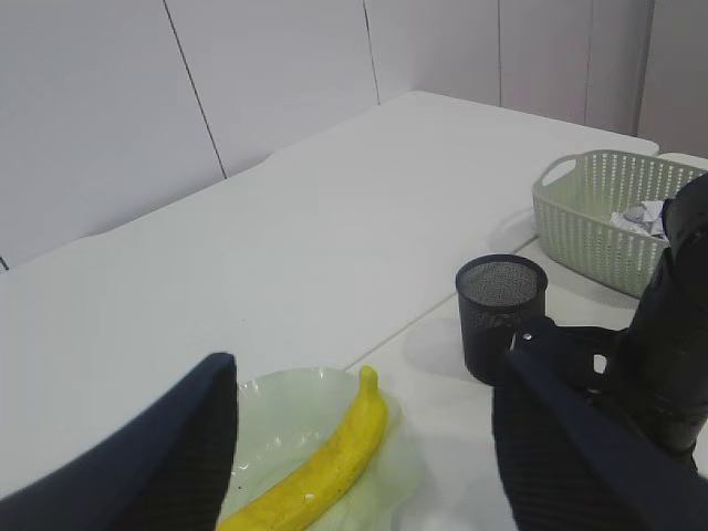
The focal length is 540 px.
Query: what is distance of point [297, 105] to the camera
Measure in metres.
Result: ~1.107 metres.
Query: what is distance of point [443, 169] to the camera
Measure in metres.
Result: ~0.937 metres.
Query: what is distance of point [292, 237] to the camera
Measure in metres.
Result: ~0.833 metres.
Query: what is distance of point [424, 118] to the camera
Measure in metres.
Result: ~1.135 metres.
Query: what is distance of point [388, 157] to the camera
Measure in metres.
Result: ~1.011 metres.
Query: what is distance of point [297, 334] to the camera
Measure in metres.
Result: ~0.652 metres.
